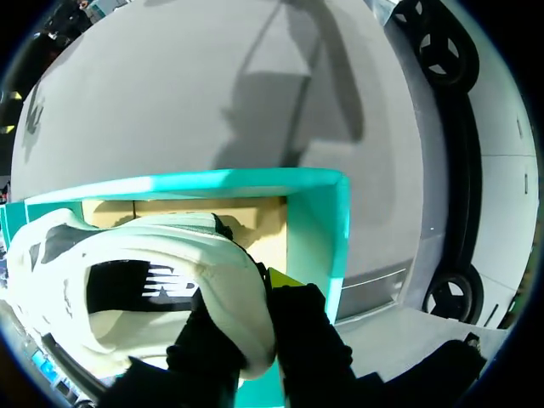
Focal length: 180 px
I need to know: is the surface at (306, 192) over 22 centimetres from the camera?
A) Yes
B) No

B

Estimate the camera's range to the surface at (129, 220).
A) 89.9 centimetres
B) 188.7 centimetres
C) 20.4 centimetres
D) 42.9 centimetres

C

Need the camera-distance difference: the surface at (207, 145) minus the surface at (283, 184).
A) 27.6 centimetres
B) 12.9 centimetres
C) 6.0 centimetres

B

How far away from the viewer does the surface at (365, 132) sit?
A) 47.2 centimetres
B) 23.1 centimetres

B

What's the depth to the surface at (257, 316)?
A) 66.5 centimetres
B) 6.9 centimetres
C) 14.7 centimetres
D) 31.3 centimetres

B

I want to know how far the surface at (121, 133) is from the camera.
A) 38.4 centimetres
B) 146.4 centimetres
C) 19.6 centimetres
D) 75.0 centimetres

C

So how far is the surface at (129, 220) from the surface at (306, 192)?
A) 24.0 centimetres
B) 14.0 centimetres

A

